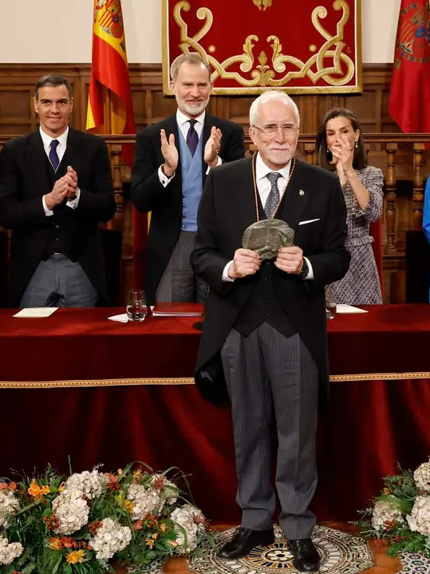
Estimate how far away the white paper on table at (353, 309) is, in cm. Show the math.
Edges: (335, 310), (366, 310)
Actual span ≈ 12.4 cm
Apparent span = 366 − 335 = 31 px
Focal length ≈ 920 px
Depth = focal length × actual span ÷ apparent span = 920 × 12.4 ÷ 31 = 368.0 cm
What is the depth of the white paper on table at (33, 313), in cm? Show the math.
Edges: (15, 313), (54, 312)
Actual span ≈ 15.5 cm
Apparent span = √((54 − 15)² + (313 − 312)²) = 39 px
Depth = focal length × actual span ÷ apparent span = 920 × 15.5 ÷ 39 = 365.6 cm
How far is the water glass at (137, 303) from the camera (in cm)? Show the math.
Edges: (136, 289), (136, 321)
Actual span ≈ 12.0 cm
Apparent span = 321 − 289 = 32 px
Depth = focal length × actual span ÷ apparent span = 920 × 12.0 ÷ 32 = 345.0 cm
